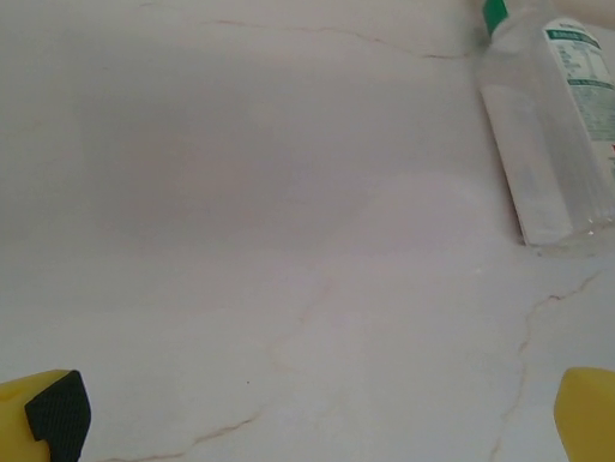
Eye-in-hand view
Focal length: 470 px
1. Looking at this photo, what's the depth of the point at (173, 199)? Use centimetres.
About 21.9 centimetres
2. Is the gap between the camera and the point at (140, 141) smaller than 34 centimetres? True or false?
True
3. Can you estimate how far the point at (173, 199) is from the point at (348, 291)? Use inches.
About 3.7 inches
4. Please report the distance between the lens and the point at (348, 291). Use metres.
About 0.233 metres
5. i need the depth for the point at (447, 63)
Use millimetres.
About 310 millimetres
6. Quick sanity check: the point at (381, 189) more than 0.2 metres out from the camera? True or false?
True
